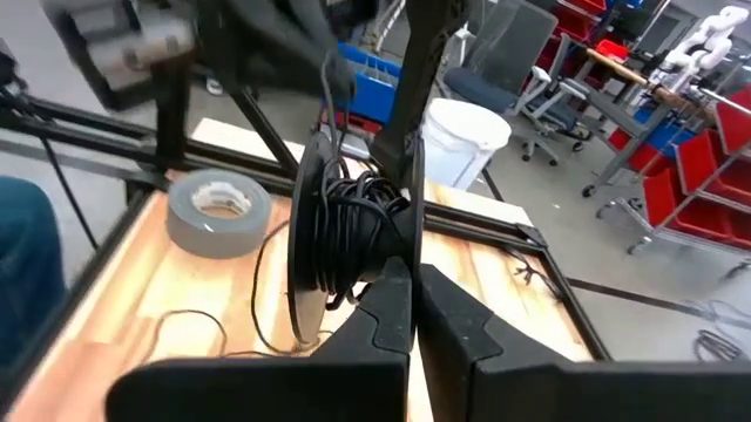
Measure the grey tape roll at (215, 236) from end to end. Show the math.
Real size ≈ 12.4 cm
Edge pixels: (169, 210), (268, 218)
Size in pixels = √((268 - 169)² + (218 - 210)²) = 99 px
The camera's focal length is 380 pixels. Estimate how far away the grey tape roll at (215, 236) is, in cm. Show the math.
Distance = focal length × real size / size in pixels = 380 × 12.4 / 99 = 47.6 cm
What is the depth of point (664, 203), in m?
2.750
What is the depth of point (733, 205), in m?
2.640
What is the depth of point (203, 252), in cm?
49.5
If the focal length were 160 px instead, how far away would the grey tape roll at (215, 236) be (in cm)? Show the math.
Distance = focal length × real size / size in pixels = 160 × 12.4 / 99 = 20.0 cm
